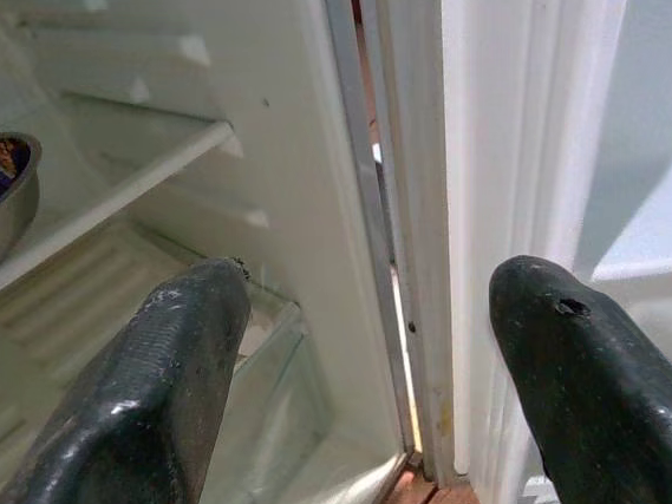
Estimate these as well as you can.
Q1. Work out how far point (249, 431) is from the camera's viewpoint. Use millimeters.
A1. 442

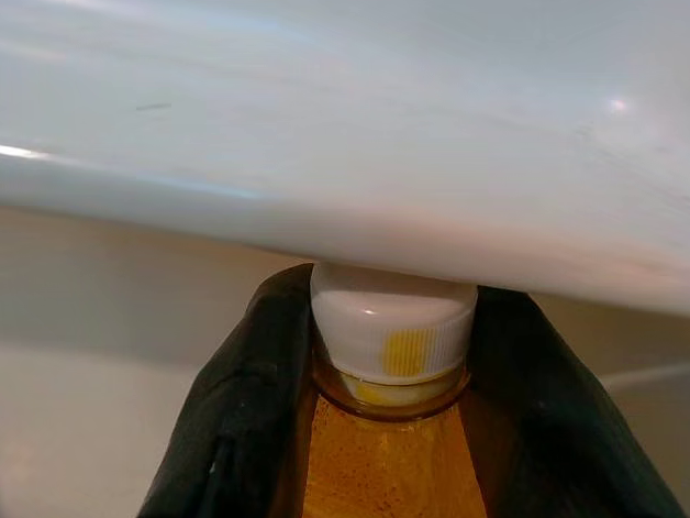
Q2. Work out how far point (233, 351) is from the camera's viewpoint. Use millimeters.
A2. 60

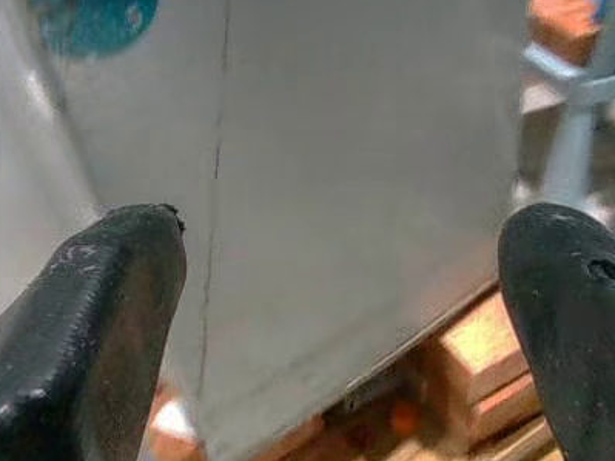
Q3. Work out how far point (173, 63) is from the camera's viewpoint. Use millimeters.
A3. 386

